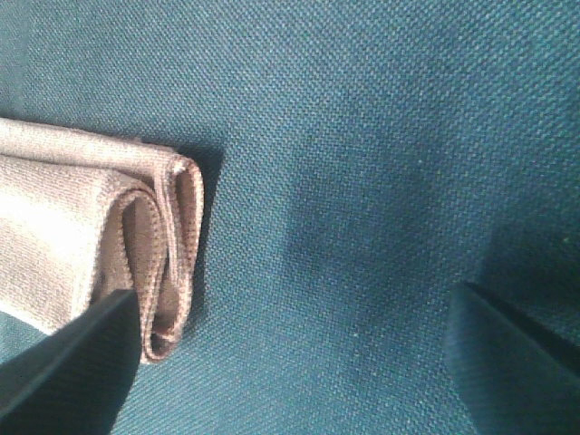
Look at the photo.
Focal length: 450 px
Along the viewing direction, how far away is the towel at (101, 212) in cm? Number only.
14.9
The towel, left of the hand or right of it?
left
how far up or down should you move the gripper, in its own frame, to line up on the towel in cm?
1.6 up
